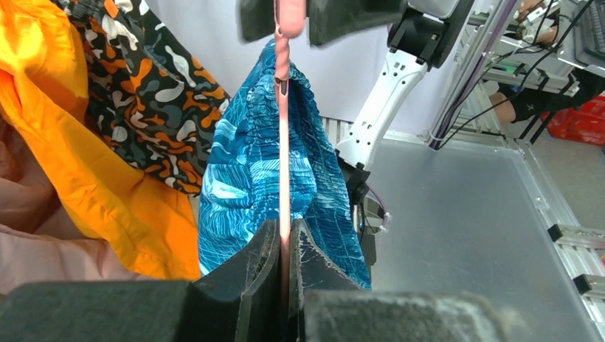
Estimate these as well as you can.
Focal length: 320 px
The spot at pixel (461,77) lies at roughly 70 cm from the camera.
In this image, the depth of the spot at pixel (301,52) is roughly 74 cm.
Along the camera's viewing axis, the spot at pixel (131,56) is 38 cm out.
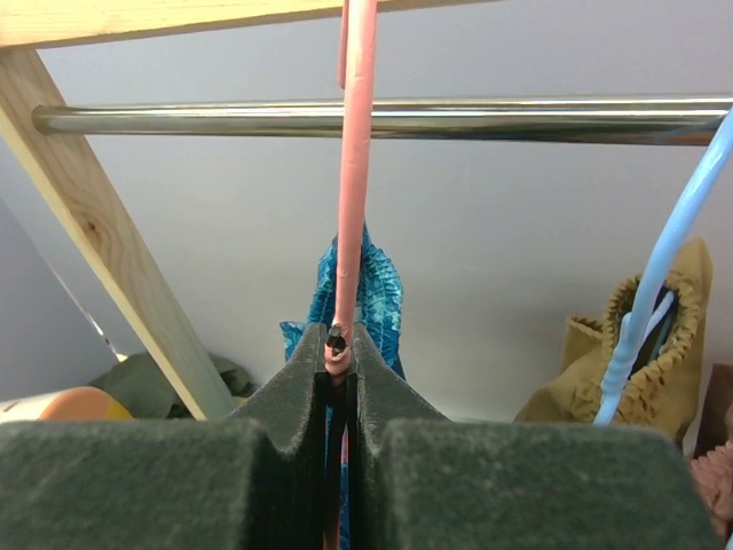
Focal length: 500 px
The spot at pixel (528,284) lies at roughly 50 cm from the camera.
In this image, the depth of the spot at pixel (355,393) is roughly 9 cm.
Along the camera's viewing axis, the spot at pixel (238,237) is 59 cm out.
